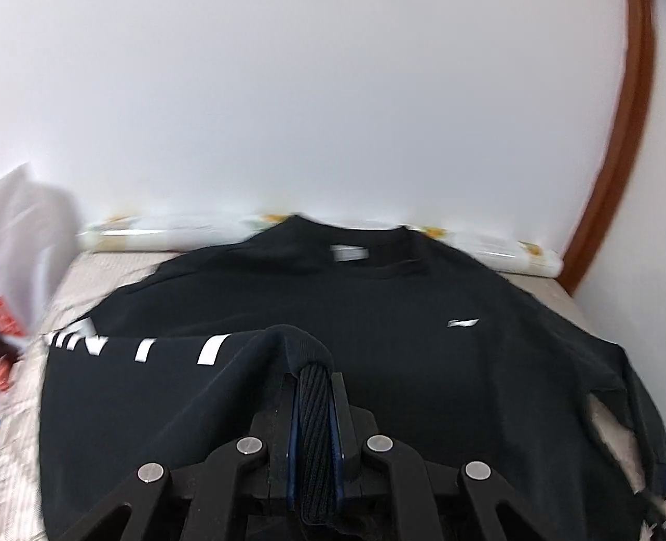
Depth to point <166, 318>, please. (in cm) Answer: about 29.5 cm
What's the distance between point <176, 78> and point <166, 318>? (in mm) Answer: about 300 mm
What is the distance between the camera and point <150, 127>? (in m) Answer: about 0.342 m
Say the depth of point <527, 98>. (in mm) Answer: about 383 mm
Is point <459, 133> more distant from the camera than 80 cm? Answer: no
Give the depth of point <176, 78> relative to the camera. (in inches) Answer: about 12.4 in
